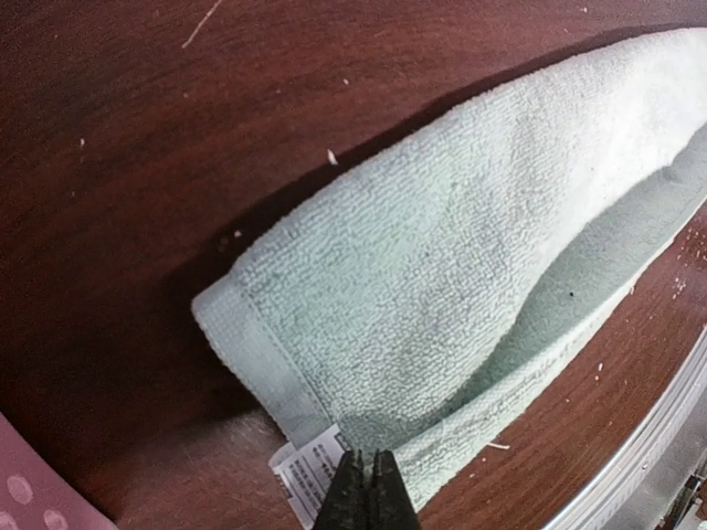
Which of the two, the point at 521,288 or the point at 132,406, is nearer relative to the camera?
the point at 132,406

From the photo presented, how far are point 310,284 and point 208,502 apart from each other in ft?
0.295

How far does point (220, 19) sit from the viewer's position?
0.268ft

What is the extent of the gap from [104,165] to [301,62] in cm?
6.1

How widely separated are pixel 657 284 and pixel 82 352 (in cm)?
30.9

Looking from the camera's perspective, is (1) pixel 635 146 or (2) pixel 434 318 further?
(1) pixel 635 146

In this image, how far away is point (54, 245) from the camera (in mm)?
77

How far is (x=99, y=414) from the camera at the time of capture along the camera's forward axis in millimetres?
90

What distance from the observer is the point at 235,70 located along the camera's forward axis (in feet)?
0.286

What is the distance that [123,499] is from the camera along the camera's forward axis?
9.6cm

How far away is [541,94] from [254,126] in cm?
10.7

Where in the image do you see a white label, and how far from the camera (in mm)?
(301, 474), 99 mm

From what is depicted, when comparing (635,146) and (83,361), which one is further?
(635,146)

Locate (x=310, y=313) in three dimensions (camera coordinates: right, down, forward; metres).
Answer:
(-0.015, 0.010, 0.103)

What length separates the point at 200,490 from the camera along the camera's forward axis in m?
0.107

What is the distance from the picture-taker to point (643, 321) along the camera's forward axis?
0.202 m

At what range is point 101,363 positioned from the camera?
8.8cm

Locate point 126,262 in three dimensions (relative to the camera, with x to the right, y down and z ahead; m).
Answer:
(-0.064, -0.004, 0.086)
